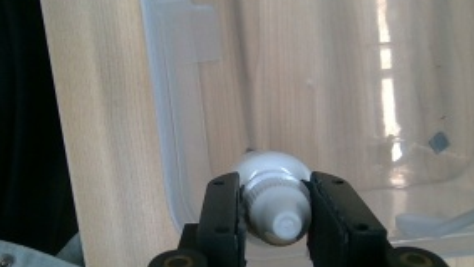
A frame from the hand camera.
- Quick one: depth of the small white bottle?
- ~9.6 cm
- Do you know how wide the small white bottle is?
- ~1.7 cm
